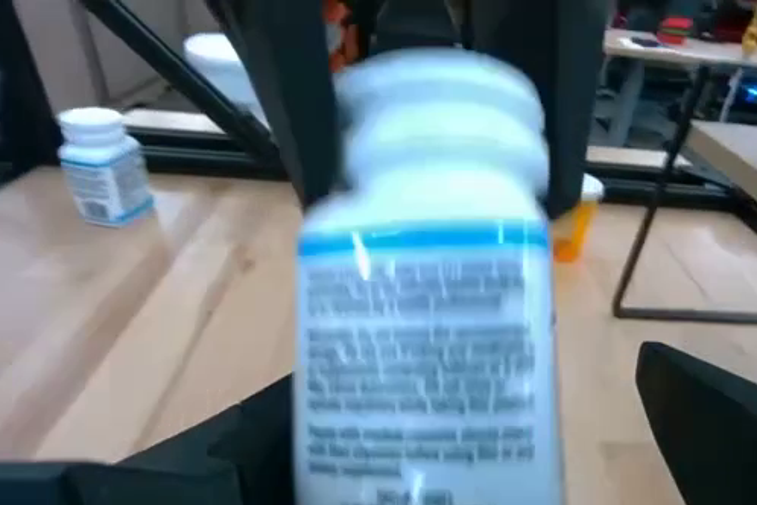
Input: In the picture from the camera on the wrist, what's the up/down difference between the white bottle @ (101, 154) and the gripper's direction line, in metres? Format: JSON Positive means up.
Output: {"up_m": 0.014}
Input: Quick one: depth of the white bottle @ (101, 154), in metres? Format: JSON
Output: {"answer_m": 0.366}
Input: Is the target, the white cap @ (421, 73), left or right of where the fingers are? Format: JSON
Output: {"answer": "left"}
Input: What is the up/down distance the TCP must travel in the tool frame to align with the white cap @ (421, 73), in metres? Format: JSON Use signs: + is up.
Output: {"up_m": 0.059}
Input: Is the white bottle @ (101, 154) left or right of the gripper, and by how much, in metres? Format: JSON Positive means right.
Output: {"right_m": -0.275}
